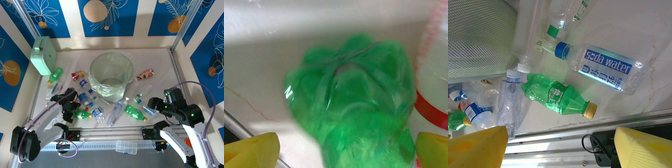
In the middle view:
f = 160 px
<question>Looking at this photo, what's the depth of the green bottle at pixel <354, 116>?
[a] 3.7 inches [b] 5.8 inches</question>
<answer>[a]</answer>
<question>Q: distance between the green bottle at pixel <354, 116> and the spot at <327, 13>?
[a] 1.4 inches [b] 2.5 inches</question>
<answer>[b]</answer>
<question>From the spot at <383, 44>, how far is the spot at <437, 83>?
[a] 0.6 inches [b] 0.3 inches [c] 2.2 inches [d] 1.2 inches</question>
<answer>[c]</answer>
<question>In this picture, how far from the camera is the spot at <427, 8>?
[a] 3.6 inches [b] 5.7 inches</question>
<answer>[a]</answer>
<question>how far away is the spot at <302, 52> from the camera in this shot
[a] 2.3 inches [b] 4.1 inches</question>
<answer>[b]</answer>
<question>How far off is the spot at <437, 83> from whoever took this picture?
[a] 9.4 inches [b] 4.7 inches [c] 18.7 inches [d] 37.2 inches</question>
<answer>[b]</answer>
<question>How far does the spot at <307, 65> sit from the spot at <302, 52>?</question>
<answer>0.4 inches</answer>
<question>From where this photo was taken, how far away is the spot at <307, 65>?
[a] 4.2 inches [b] 7.1 inches</question>
<answer>[a]</answer>
